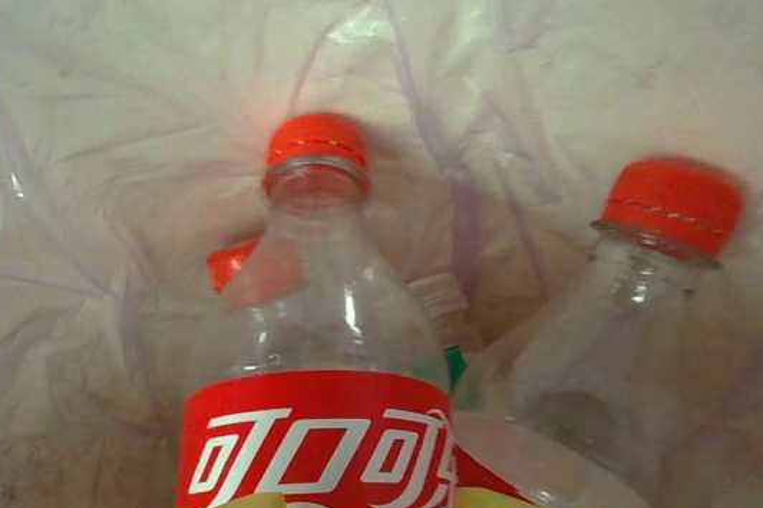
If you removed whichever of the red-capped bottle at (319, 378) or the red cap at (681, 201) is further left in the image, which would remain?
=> the red cap
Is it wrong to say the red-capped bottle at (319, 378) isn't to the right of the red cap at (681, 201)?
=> no
